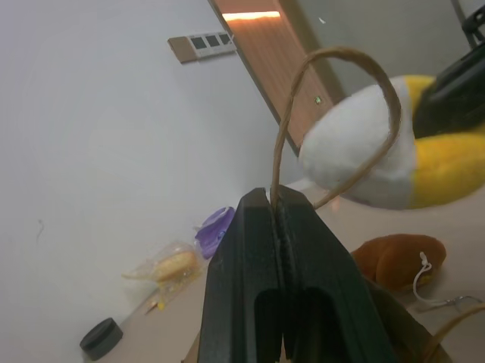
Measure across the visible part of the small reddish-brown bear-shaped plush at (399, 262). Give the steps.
Physical size ≈ 5.4 cm
Edges: (396, 234), (403, 291)
Apparent size = √((403 − 396)² + (291 − 234)²) = 57 px
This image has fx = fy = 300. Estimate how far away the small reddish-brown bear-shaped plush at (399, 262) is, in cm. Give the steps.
Distance = focal length × physical size ÷ apparent size = 300 × 5.4 ÷ 57 = 28.4 cm
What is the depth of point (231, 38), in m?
1.19
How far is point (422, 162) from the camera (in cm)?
13.5
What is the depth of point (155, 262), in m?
0.64
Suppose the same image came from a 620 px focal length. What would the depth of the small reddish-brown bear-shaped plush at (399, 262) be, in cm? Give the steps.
Distance = focal length × physical size ÷ apparent size = 620 × 5.4 ÷ 57 = 58.7 cm
